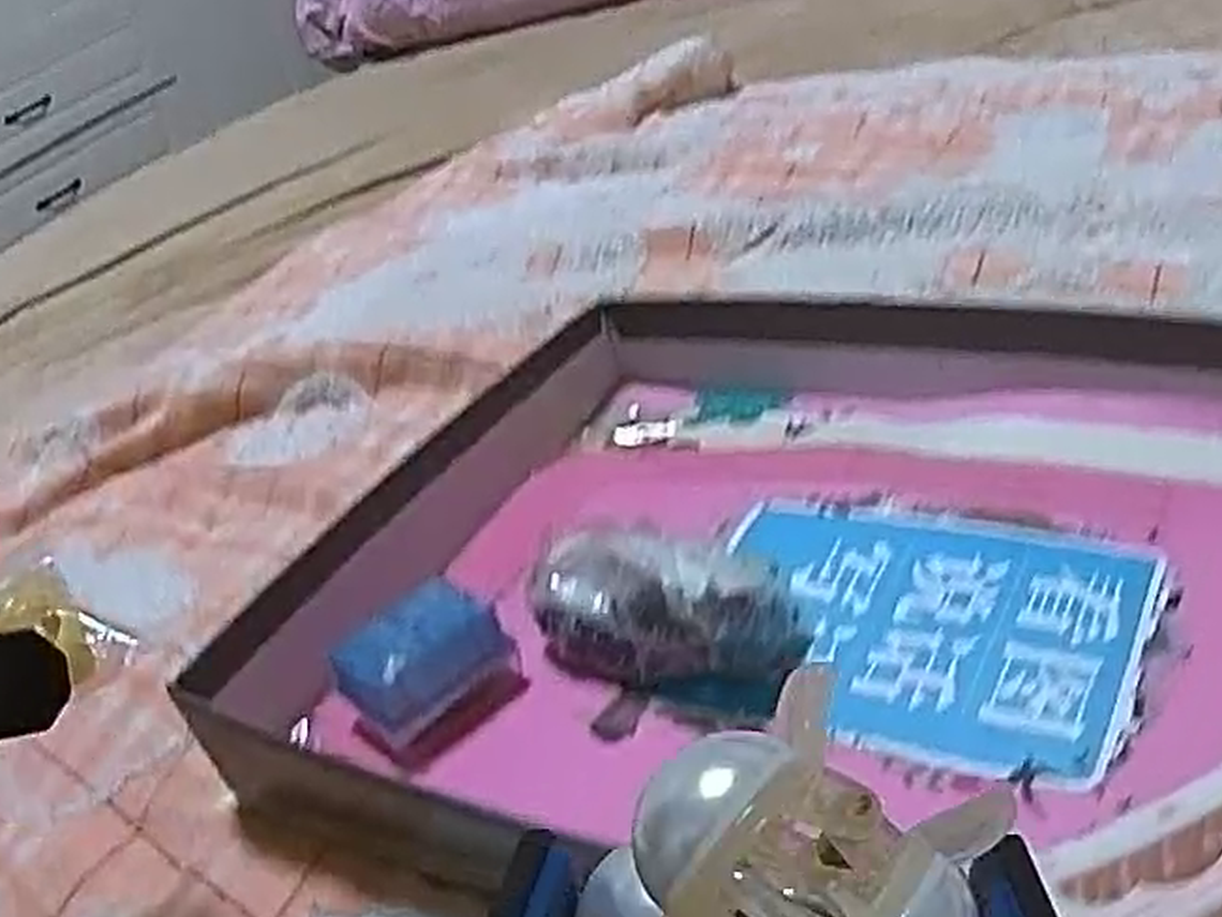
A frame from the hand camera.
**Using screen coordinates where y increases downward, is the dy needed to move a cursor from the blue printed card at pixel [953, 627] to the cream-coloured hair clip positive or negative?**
positive

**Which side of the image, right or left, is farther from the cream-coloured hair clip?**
left

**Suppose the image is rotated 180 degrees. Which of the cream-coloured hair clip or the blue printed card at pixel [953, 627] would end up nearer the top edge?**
the cream-coloured hair clip

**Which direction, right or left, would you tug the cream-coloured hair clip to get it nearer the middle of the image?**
left

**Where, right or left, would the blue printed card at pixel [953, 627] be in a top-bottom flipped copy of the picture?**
right

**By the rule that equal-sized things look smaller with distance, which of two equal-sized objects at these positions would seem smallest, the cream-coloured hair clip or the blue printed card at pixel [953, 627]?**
the blue printed card

